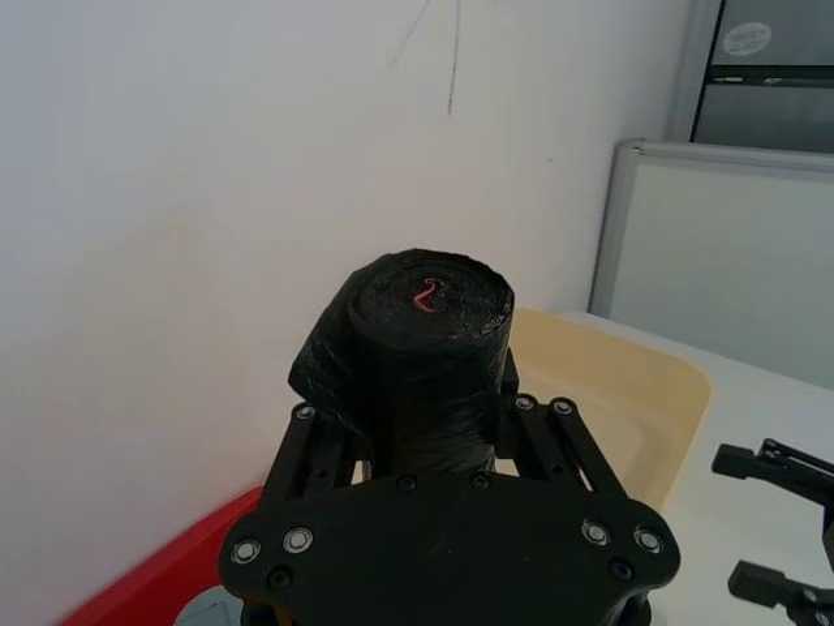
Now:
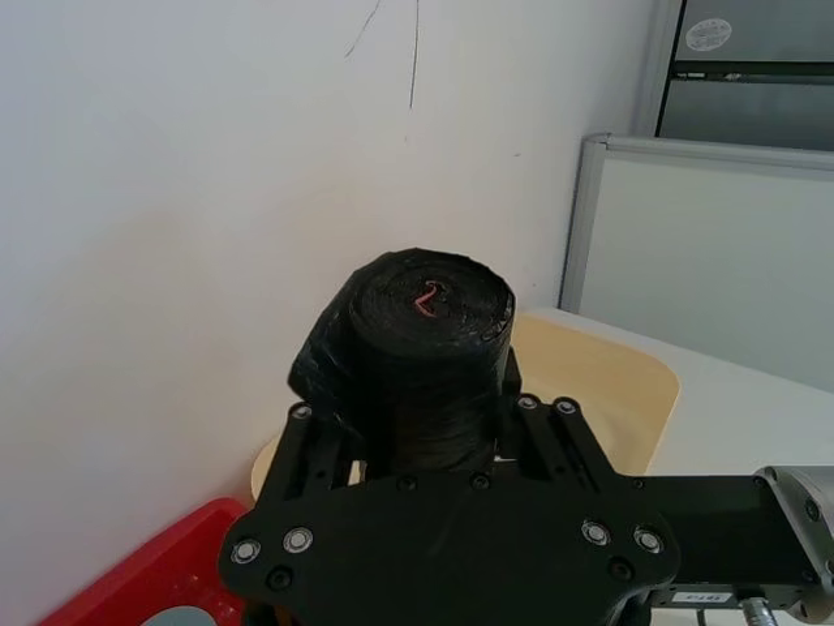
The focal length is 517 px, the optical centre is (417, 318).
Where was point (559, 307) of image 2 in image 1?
[589, 311]
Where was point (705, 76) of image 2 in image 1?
[743, 80]
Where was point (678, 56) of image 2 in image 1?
[715, 61]
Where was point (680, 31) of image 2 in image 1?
[718, 36]
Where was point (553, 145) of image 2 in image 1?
[586, 150]
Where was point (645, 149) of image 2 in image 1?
[677, 154]
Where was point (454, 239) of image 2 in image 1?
[487, 242]
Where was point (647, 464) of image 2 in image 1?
[677, 470]
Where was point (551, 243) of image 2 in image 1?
[582, 247]
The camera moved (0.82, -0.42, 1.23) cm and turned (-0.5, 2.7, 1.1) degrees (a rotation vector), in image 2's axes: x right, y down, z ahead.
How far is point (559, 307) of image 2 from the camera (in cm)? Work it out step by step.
Same point in image 1: (589, 311)
Lens distortion: small
With the camera's turn undone = (589, 311) rotated by (0.5, -2.7, -1.1) degrees = (562, 304)
Disparity in x = 562 - 559 = 3 px, too small to triangulate
Estimated depth ≈ 91.5 cm
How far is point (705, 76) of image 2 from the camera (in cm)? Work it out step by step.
Same point in image 1: (743, 80)
Lens distortion: small
With the camera's turn undone = (743, 80) rotated by (0.5, -2.7, -1.1) degrees = (707, 75)
Disparity in x = 707 - 705 = 2 px, too small to triangulate
Estimated depth ≈ 94.3 cm
